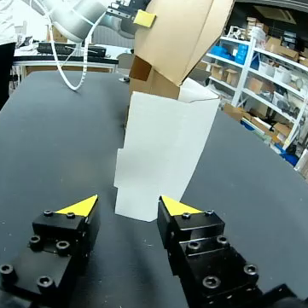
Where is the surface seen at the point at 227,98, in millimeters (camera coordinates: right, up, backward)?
(1330, 941, -2907)

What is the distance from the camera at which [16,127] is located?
0.243m

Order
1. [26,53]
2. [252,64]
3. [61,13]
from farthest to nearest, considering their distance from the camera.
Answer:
[252,64], [26,53], [61,13]

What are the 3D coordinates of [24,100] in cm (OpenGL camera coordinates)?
(-30.2, 12.1, -32.8)

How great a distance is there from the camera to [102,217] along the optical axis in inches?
6.84

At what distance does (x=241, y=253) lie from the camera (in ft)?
0.565

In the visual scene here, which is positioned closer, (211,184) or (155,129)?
(155,129)

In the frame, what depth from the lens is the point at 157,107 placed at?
0.372 feet

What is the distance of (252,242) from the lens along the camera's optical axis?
7.38 inches

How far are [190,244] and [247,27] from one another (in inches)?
141.09

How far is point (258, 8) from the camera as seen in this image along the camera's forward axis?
2424mm

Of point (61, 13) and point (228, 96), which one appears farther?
point (228, 96)

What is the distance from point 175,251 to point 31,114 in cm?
34.8

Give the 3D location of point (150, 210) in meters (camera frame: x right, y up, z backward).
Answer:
(-0.002, -0.057, -0.177)

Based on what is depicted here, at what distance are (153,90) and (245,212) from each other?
0.248m

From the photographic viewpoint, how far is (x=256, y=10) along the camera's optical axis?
2503 mm

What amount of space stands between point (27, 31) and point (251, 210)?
3.412 m

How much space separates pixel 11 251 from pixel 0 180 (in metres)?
0.096

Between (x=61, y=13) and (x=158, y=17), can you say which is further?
(x=61, y=13)

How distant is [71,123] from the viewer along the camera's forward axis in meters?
0.305

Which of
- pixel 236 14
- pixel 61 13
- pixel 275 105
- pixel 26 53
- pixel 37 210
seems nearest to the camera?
pixel 37 210

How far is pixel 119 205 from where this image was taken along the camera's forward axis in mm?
174

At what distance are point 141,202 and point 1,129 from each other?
263 millimetres
